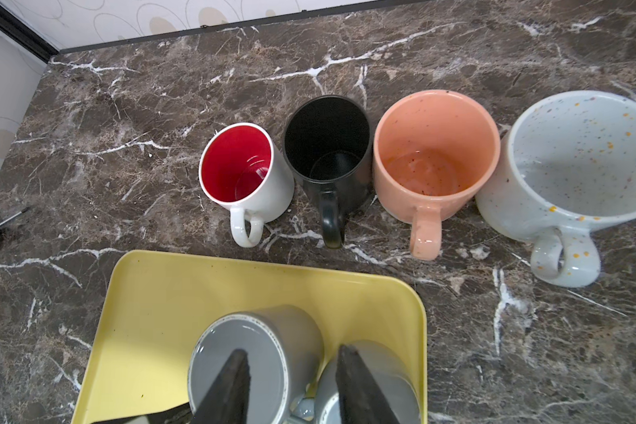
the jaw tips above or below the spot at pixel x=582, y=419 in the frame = above
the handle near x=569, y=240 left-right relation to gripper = right
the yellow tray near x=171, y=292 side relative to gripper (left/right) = left
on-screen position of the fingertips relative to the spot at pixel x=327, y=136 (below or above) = below
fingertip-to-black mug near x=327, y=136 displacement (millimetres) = right: 41, up: 19 and forward: 233
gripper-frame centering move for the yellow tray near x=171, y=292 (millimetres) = left: 150 and down: 156
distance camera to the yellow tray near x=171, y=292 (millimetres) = 340
